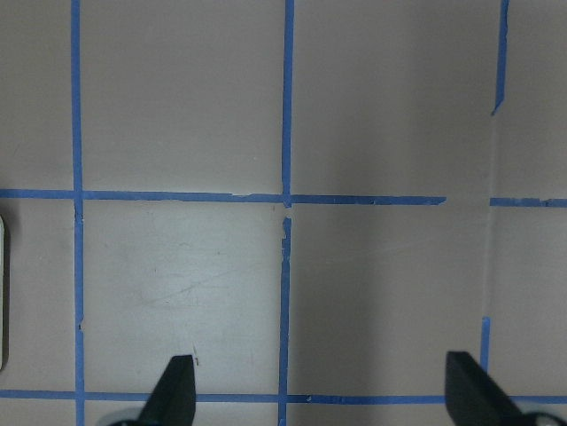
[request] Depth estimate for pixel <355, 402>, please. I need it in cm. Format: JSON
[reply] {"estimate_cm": 49.2}
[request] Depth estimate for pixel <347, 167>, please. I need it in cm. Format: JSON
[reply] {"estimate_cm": 47.4}
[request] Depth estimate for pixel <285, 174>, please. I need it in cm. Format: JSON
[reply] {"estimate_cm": 47.4}
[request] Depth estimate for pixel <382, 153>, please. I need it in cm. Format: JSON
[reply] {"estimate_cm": 47.4}
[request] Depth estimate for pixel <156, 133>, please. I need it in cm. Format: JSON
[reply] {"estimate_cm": 46.8}
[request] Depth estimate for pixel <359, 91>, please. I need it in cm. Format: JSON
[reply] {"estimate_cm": 46.9}
